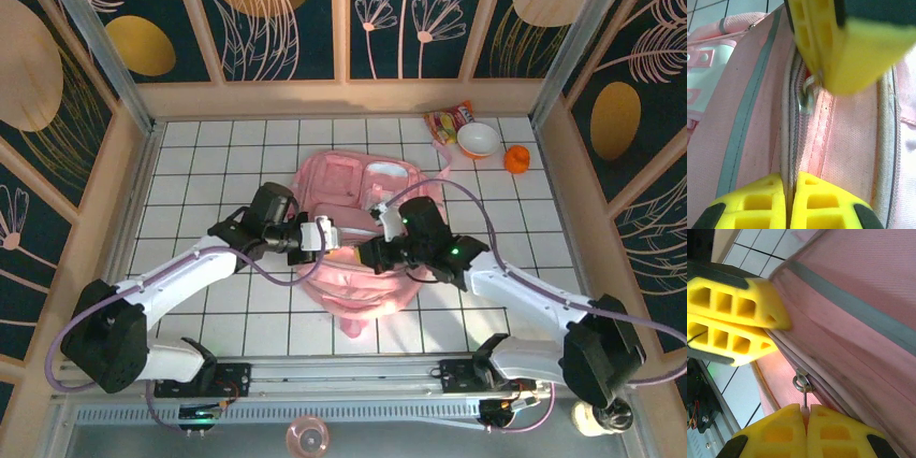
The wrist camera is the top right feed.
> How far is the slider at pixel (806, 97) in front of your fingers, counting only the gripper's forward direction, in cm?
The slider at pixel (806, 97) is 2.2 cm ahead.
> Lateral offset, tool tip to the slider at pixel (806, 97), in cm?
Approximately 1.1 cm to the right.
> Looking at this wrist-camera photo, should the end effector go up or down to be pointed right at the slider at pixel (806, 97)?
Camera frame says up.
